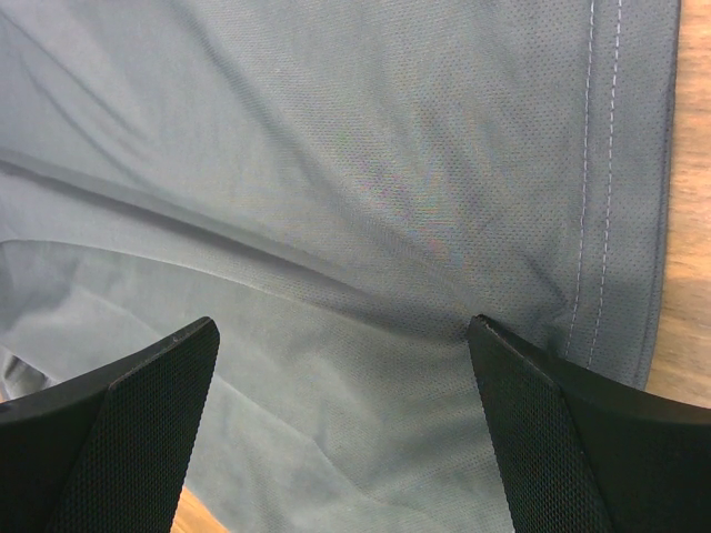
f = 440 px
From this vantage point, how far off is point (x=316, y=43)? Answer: 0.163 m
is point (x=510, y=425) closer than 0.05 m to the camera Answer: No
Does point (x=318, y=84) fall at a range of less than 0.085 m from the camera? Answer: No
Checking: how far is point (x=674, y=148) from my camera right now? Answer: 0.112 m
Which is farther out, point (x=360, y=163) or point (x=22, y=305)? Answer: Point (x=22, y=305)
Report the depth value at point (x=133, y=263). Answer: 0.249 m
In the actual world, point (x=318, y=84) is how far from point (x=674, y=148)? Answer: 0.118 m
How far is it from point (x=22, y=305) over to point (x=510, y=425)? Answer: 0.390 m
